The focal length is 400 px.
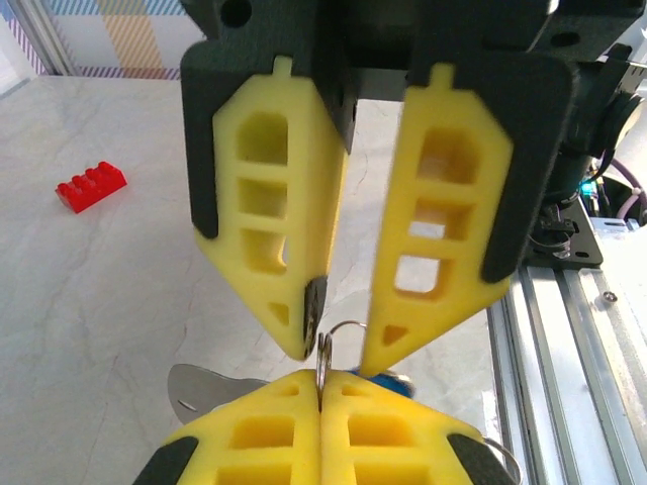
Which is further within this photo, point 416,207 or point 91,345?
point 91,345

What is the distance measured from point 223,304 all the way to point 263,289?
258 millimetres

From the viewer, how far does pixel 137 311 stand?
33.1 centimetres

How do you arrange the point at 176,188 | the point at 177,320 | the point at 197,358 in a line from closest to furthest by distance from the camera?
1. the point at 197,358
2. the point at 177,320
3. the point at 176,188

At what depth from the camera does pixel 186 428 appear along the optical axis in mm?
66

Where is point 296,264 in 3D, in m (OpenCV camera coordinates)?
(-0.004, 0.004, 0.082)

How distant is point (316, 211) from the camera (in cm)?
8.4

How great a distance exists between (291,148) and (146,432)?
261 mm

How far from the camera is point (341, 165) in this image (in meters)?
0.11

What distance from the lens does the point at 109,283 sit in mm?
354

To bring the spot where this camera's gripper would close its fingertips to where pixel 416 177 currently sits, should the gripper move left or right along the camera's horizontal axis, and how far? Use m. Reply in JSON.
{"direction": "right", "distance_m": 0.017}

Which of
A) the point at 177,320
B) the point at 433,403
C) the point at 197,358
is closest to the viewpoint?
the point at 433,403

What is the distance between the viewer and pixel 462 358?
29.0 cm

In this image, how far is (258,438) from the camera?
0.07 m

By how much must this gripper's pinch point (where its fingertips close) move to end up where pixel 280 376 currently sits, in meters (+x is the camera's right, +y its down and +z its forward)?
(-0.028, 0.061, 0.194)

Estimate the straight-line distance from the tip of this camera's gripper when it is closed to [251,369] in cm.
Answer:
21.3

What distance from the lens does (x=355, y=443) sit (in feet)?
0.23

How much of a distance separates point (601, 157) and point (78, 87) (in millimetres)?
733

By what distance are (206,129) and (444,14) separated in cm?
4.6

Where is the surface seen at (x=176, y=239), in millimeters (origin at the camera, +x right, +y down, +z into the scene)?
(-139, -4, 389)

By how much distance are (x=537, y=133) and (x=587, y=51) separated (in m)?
0.05

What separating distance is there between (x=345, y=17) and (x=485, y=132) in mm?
41

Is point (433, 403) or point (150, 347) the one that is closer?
point (433, 403)

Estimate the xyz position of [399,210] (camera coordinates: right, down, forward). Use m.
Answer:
(0.015, -0.006, 0.073)

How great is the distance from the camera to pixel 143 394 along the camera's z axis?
0.28 m

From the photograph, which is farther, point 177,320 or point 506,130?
point 177,320

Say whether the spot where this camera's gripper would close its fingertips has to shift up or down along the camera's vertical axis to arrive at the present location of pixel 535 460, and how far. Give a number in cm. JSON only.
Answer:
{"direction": "down", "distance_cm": 9.8}
